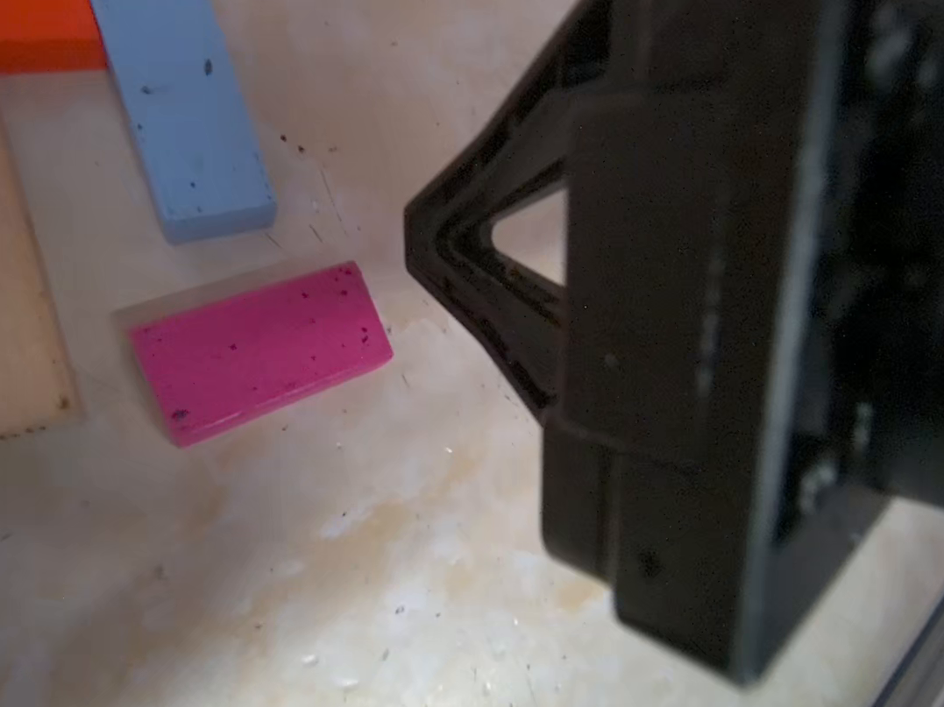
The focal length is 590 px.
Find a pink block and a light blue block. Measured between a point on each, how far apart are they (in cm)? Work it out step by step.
Pink block: at (252, 351), depth ≈ 15.3 cm
Light blue block: at (165, 45), depth ≈ 15.3 cm
Gap in the image plane ≈ 7.8 cm
Depth gap = 15.3 − 15.3 = 0.0 cm
Total distance = √(gap in the image plane² + depth gap²) = √(7.8² + 0.0²) = 7.8 cm
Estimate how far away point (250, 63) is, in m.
0.177
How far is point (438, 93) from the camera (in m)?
0.205
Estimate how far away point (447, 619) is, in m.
0.182
